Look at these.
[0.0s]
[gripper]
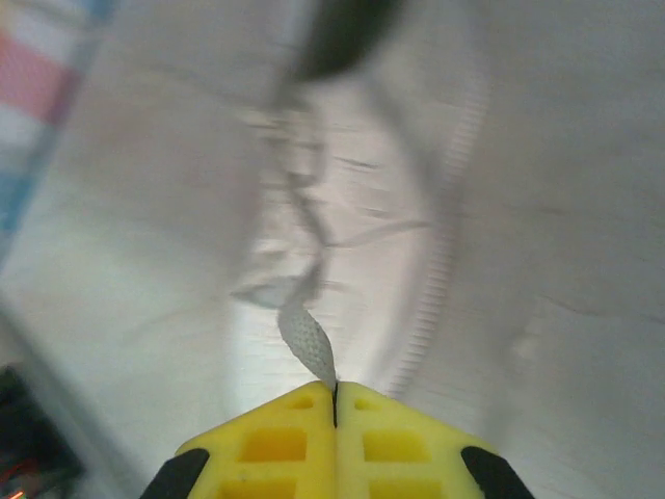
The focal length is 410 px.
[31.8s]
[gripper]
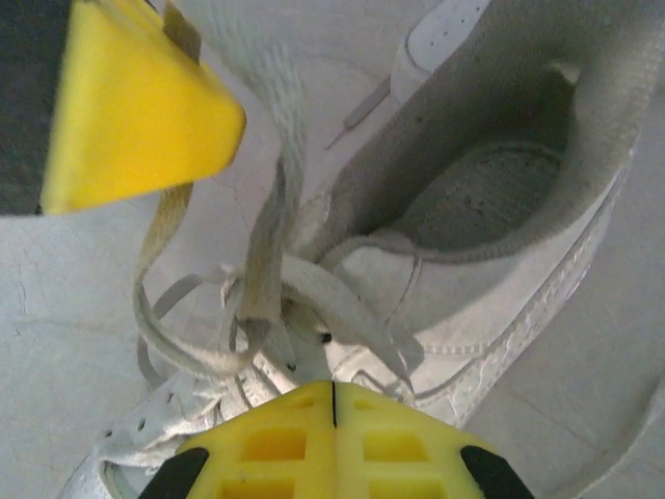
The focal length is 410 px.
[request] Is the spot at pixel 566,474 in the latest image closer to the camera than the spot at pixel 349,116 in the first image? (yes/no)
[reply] yes
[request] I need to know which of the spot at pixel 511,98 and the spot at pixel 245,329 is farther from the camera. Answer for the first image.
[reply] the spot at pixel 245,329
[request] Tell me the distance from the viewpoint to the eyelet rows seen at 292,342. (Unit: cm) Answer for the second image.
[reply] ~10.2 cm
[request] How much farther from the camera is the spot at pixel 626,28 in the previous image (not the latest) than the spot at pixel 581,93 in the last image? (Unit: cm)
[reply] 9.9 cm
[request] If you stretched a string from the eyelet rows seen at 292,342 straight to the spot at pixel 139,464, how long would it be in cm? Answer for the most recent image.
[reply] ~6.6 cm
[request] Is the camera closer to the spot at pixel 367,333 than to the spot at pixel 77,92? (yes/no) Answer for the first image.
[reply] yes
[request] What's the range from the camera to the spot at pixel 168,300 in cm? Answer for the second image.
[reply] ~23.5 cm
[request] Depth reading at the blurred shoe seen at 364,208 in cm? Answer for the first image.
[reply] ~26.9 cm
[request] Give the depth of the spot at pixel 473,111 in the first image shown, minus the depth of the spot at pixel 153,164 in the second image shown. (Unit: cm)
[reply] 17.1 cm
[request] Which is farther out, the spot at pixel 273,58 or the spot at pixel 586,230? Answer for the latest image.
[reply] the spot at pixel 586,230
